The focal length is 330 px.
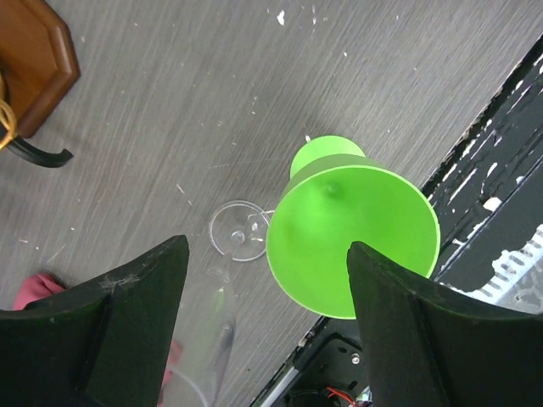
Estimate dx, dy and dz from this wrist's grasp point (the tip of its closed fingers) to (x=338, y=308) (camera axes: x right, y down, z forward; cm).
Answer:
(3.8, 3.9, 3.0)

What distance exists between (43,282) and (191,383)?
0.215 metres

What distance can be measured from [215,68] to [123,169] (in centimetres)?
14.0

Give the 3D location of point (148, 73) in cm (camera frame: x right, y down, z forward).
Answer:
(-11.6, -12.3, 30.9)

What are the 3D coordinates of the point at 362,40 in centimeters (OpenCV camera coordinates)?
(7.8, -14.1, 28.2)

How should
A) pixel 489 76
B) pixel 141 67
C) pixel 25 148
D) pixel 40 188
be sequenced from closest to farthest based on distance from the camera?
pixel 25 148 < pixel 489 76 < pixel 141 67 < pixel 40 188

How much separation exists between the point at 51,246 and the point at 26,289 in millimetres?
53

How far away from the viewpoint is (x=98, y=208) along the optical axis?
0.357 m

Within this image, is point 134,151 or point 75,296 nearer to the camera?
point 75,296

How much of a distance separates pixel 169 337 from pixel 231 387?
0.345 m

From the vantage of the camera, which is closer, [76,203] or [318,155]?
[318,155]

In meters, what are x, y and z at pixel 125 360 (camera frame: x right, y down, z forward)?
(-0.038, 0.041, 0.085)

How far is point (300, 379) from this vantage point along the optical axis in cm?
38.9

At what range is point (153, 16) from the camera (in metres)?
0.294

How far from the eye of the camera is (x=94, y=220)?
362mm

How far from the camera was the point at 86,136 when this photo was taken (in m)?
0.334

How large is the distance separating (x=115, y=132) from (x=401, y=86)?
10.81 inches

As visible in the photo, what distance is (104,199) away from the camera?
13.90 inches

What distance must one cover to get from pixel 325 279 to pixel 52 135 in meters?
0.314

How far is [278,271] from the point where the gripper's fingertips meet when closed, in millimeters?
32

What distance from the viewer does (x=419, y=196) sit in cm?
15.3

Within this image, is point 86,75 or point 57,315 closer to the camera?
point 57,315

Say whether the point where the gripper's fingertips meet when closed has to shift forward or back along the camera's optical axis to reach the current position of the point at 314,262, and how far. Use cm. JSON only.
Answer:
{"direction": "forward", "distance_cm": 6.5}

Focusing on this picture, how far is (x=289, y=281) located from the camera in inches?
7.11

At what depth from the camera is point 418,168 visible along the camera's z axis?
0.309m

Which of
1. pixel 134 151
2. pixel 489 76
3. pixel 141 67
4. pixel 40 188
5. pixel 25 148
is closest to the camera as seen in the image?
pixel 25 148

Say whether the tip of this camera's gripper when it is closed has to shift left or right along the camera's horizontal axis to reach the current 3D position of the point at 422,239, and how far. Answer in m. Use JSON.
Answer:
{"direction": "right", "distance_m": 0.081}
